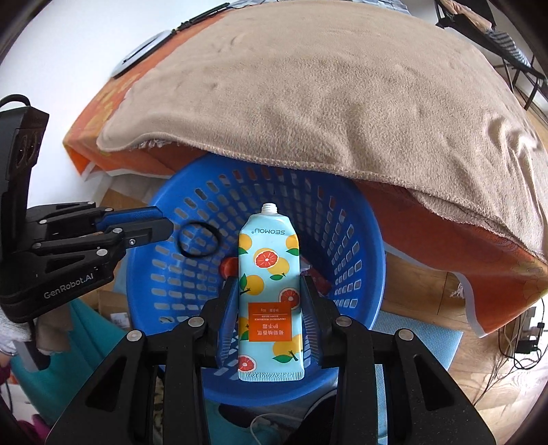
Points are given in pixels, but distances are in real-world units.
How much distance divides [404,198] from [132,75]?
0.600 meters

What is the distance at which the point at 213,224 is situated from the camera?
29.8cm

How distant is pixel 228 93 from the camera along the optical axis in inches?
6.26

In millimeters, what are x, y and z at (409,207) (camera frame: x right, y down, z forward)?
(111, -16, 140)

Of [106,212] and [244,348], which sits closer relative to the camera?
[244,348]

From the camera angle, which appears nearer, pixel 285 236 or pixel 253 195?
pixel 285 236

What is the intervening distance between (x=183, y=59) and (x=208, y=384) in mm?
414

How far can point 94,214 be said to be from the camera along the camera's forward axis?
129mm

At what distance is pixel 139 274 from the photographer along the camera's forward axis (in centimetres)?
19.2

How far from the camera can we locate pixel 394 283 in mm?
339

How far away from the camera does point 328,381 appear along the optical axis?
0.375 ft

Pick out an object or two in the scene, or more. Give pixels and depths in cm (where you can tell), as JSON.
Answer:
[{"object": "beige blanket", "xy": [343, 86], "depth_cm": 13.5}, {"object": "light-blue citrus-print tube", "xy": [269, 281], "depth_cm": 11.6}, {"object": "black hair-tie ring", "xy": [199, 239]}, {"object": "orange sheet", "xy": [480, 274]}, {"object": "blue perforated basket", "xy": [356, 240], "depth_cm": 17.9}]

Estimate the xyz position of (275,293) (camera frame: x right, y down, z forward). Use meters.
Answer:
(0.003, 0.037, 0.114)

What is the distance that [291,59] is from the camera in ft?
0.526

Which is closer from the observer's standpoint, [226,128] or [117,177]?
[226,128]

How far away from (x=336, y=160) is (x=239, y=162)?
13.0cm

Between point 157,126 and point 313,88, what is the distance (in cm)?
14.6

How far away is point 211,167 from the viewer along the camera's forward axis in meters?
0.221
